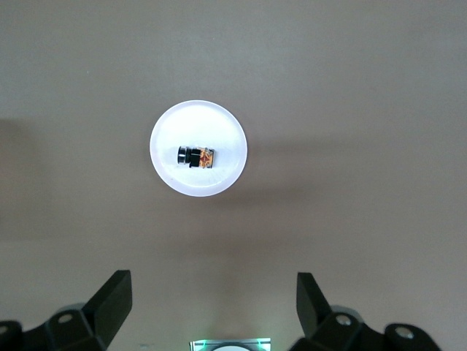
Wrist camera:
Operator check: the spot seen at (195, 156) left or right of TCP?
Should be left.

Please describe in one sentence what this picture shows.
A small black and orange object rests on a white plate on a plain greyish-brown surface, with black gripper fingers visible at the lower edge.

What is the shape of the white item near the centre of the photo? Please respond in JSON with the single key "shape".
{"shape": "round"}

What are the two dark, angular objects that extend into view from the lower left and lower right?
They are the fingers of a gripper.

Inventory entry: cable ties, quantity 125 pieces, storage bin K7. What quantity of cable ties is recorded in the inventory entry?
125 pieces

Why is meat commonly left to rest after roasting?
Resting helps the meat retain its juices when it is carved.

